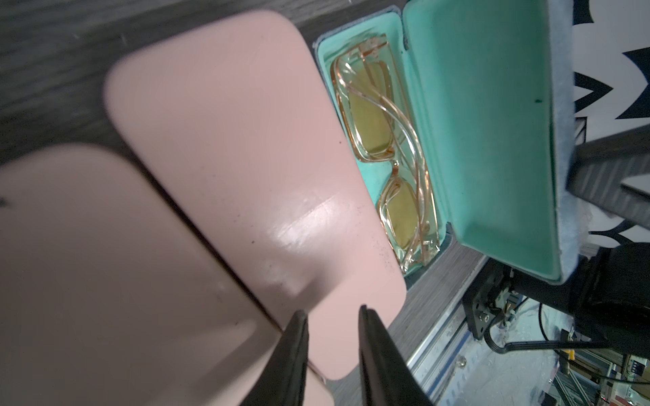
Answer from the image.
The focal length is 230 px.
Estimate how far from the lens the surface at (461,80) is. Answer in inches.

The surface at (461,80) sits about 4.9 in away.

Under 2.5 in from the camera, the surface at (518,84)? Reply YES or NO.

NO

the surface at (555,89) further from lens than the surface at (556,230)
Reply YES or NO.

NO

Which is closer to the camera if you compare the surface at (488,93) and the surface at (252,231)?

The surface at (252,231) sits closer.

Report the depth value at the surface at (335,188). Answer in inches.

That's 3.9 in.

